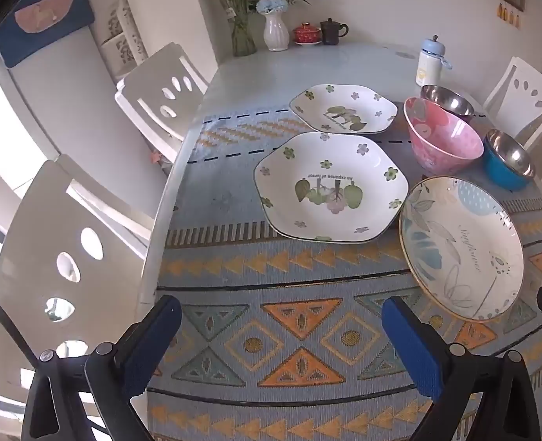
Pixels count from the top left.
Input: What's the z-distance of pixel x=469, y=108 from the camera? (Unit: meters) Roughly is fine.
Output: 0.32 meters from the camera.
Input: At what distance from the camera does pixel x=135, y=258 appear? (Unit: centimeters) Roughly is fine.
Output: Roughly 38 centimeters from the viewpoint.
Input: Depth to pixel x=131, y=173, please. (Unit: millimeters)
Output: Pixel x=131, y=173 sits about 1042 millimeters away.
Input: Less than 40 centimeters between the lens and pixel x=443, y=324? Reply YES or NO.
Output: YES
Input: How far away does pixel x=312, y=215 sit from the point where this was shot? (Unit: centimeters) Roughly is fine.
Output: The camera is 29 centimeters from pixel x=312, y=215.
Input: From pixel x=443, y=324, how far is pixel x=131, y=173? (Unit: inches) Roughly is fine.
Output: Estimated: 50 inches.
